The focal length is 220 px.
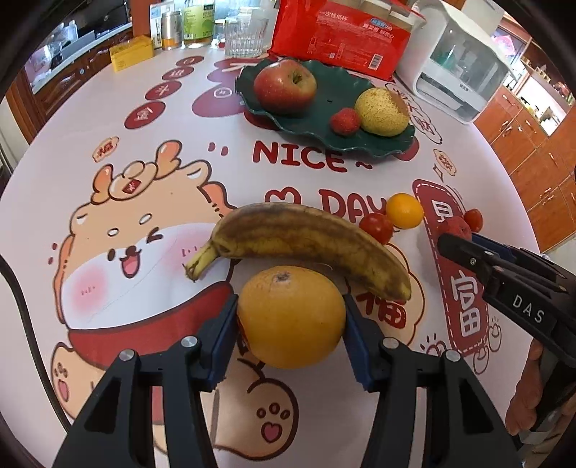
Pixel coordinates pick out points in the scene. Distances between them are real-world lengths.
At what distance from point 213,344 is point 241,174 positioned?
146 millimetres

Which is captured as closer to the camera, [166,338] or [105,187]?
[166,338]

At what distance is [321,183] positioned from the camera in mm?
193

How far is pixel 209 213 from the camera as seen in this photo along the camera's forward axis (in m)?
0.161

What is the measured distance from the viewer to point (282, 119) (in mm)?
207

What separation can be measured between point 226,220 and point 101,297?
4.55 inches

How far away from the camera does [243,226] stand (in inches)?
5.08

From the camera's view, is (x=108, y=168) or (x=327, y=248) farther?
(x=108, y=168)

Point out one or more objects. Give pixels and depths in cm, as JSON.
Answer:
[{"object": "small red berry", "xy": [345, 121], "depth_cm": 19.9}, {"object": "yellow pear", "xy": [382, 112], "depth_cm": 19.7}, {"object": "browned banana", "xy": [306, 241], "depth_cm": 13.2}, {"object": "apple", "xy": [285, 86], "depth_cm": 17.6}, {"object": "green wavy plate", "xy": [320, 124], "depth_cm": 22.2}]

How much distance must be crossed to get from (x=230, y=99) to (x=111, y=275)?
9.42 inches

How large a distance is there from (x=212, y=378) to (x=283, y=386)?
0.078 metres

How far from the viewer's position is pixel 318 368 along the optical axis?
0.427 feet

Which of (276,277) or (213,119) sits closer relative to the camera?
(276,277)

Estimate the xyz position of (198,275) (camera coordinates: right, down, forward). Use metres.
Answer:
(-0.055, 0.020, 0.129)

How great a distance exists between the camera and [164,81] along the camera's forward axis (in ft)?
0.789

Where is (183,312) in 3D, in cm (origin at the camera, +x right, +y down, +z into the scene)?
(-6.8, 4.5, 12.9)

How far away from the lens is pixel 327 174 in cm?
19.9

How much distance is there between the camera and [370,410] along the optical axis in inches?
4.74
